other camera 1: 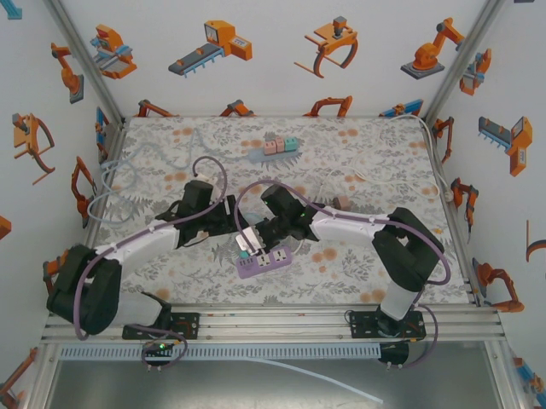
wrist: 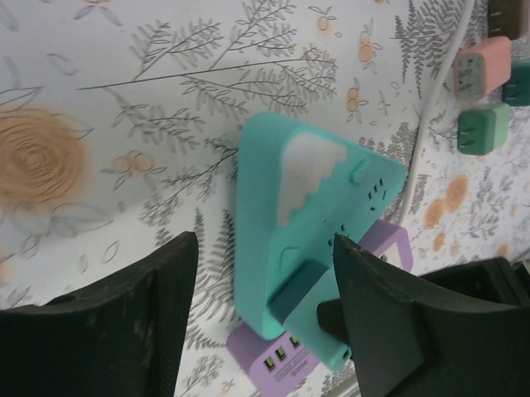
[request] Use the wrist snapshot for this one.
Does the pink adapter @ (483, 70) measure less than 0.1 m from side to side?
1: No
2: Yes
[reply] 2
